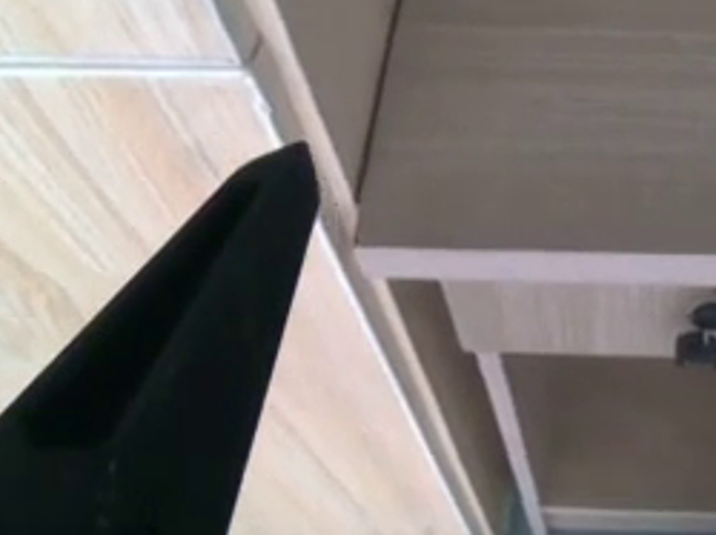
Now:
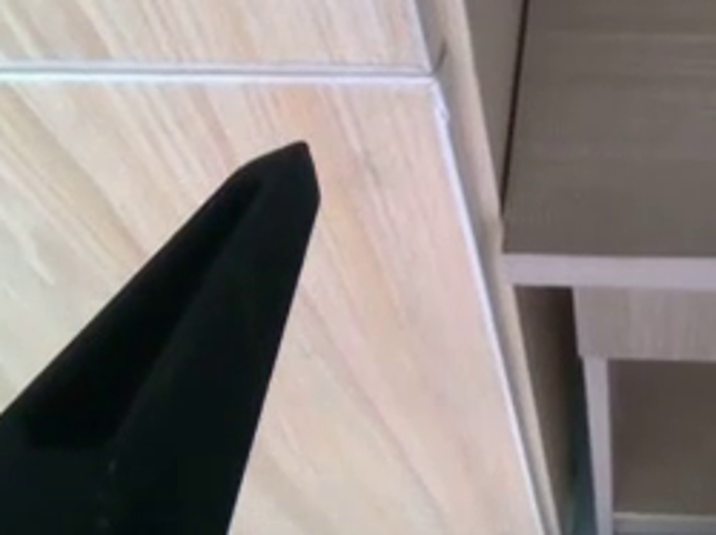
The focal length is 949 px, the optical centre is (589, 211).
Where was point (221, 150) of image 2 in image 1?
[53, 141]
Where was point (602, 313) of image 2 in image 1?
[475, 307]
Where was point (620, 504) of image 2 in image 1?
[547, 499]
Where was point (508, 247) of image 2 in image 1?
[362, 240]
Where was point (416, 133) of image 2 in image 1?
[242, 125]
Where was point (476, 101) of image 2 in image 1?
[306, 94]
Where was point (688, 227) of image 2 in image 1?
[539, 220]
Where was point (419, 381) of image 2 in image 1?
[306, 375]
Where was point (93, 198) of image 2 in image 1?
out of view
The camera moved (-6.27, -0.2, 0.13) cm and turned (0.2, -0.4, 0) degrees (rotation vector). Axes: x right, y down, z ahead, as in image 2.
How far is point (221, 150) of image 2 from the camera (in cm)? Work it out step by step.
In image 1: (53, 141)
Lens distortion: small
With the camera's turn undone = (53, 141) rotated by (-0.2, 0.4, 0) degrees = (62, 145)
Shift in x = 62 - 221 = -159 px
Pixels from centre = 62 - 589 = -527 px
Depth = (focal length * move right - pixels from centre * move ahead) / shift = (949 * (-6.27) - (-527) * 0.13) / (-159) = (-5950.23 - (-68.51)) / (-159) = -5881.72 / (-159) = 37.0 cm
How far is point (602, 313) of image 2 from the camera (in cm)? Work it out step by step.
In image 1: (475, 307)
Lens distortion: small
With the camera's turn undone = (475, 307) rotated by (-0.2, 0.4, 0) degrees = (482, 310)
Shift in x = 482 - 602 = -120 px
Pixels from centre = 482 - 589 = -107 px
Depth = (focal length * move right - pixels from centre * move ahead) / shift = (949 * (-6.27) - (-107) * 0.13) / (-120) = (-5950.23 - (-13.91)) / (-120) = -5936.32 / (-120) = 49.5 cm
